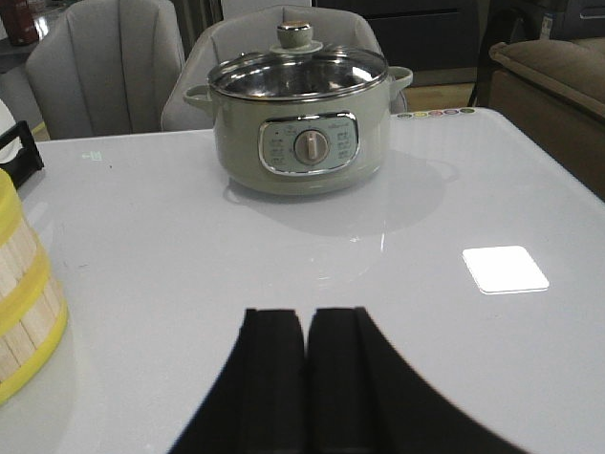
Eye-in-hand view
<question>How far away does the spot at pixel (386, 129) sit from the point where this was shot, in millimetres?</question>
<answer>About 623 millimetres.</answer>
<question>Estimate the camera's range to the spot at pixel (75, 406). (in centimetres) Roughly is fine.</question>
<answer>About 37 centimetres.</answer>
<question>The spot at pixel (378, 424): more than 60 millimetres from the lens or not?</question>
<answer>Yes.</answer>
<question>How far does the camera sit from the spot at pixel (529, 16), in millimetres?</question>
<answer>About 1719 millimetres.</answer>
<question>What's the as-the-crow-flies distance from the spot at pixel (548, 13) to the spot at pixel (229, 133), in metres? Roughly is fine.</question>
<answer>About 1.51 metres.</answer>
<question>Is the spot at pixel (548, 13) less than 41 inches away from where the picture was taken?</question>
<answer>No.</answer>
